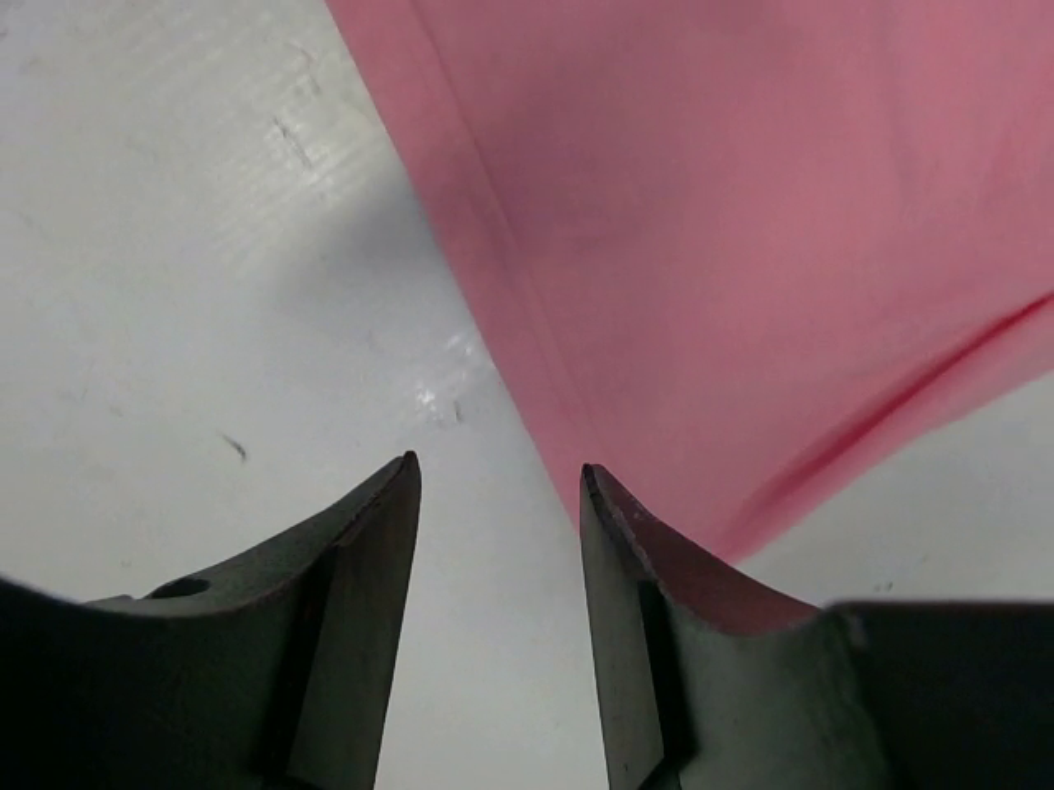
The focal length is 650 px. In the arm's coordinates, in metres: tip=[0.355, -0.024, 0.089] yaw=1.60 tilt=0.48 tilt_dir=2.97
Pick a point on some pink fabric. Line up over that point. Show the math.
Pink fabric: at (745, 231)
Where the gripper would land: (485, 358)
Offset right in the picture ≈ 0.085 m
Offset up in the picture ≈ 0.044 m
Picture right, in the arm's axes = (cos(yaw), sin(yaw)) = (cos(1.60), sin(1.60)) = (-0.029, 1.000)
Picture up, in the arm's axes = (-sin(yaw), cos(yaw)) = (-1.000, -0.029)
Move = offset right × picture right + offset up × picture up = 0.085 × (-0.029, 1.000) + 0.044 × (-1.000, -0.029) = (-0.046, 0.084) m
Target = tip + move = (0.355, -0.024) + (-0.046, 0.084) = (0.309, 0.060) m
Distance to move = √((-0.046)² + 0.084²) = 0.096 m
Already lined up (within 0.02 m)? 0.096 ≥ 0.02, so no
